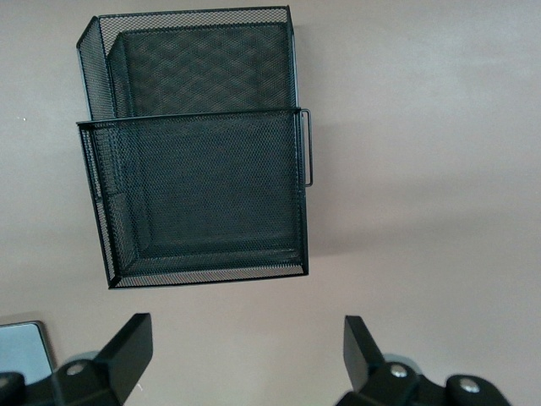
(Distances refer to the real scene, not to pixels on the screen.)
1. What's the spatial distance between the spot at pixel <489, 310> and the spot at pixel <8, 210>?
Somewhere around 33.2 inches.
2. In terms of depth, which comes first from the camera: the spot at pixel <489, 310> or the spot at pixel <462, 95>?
It looks like the spot at pixel <462, 95> is nearer.
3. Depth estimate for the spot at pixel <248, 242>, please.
About 21.2 inches.
